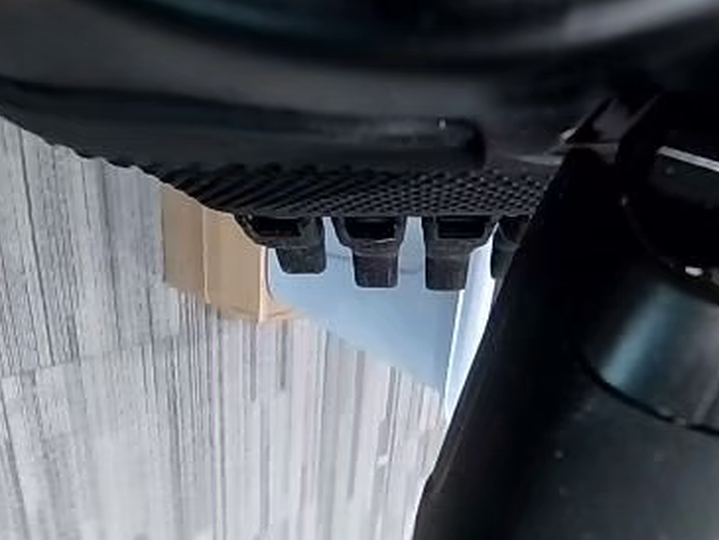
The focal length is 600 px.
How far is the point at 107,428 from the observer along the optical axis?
2.528 ft

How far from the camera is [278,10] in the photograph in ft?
0.164

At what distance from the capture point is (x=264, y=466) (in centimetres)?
101.8

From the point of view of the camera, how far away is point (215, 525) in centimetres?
96.4

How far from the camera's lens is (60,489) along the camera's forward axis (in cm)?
74.2

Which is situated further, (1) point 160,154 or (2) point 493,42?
(1) point 160,154

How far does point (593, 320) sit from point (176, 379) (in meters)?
0.836

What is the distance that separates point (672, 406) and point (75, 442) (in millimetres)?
809

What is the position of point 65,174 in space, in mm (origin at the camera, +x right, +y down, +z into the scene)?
(-292, -92, 654)

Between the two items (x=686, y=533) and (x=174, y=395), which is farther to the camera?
(x=174, y=395)

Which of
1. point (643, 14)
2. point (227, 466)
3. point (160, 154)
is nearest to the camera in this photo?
point (643, 14)

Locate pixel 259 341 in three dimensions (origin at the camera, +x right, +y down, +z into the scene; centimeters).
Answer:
(-15.2, 11.4, 93.3)

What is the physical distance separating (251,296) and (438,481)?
66.0cm

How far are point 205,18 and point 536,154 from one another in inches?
1.28

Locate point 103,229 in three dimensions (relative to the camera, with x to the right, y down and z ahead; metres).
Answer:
(-0.276, -0.040, 0.699)

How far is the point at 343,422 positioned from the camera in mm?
1171

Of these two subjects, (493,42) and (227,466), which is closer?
(493,42)

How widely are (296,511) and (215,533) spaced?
0.199 m

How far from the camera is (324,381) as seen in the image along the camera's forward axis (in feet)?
3.564

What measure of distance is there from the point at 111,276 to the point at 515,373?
724 millimetres

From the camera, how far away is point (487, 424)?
0.061 metres

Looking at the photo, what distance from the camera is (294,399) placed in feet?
3.398

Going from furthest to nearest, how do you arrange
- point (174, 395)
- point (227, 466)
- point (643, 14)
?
point (227, 466) → point (174, 395) → point (643, 14)
